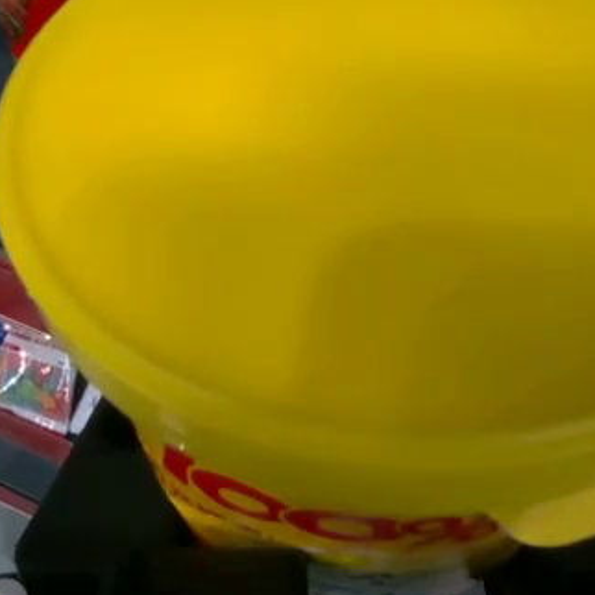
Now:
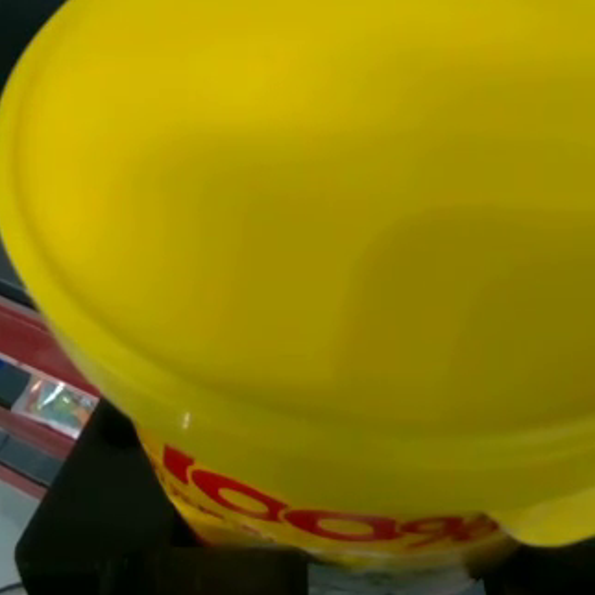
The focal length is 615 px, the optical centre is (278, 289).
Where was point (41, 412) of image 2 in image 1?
[3, 398]
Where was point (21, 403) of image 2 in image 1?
out of view
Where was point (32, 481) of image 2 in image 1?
out of view
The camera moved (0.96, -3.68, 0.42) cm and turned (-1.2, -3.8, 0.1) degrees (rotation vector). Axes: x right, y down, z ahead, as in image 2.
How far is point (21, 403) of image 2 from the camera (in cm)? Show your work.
Same point in image 1: out of view, so can't triangulate
Depth ≈ 75.4 cm
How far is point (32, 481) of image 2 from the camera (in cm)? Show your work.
Same point in image 1: out of view, so can't triangulate
Depth ≈ 114.3 cm
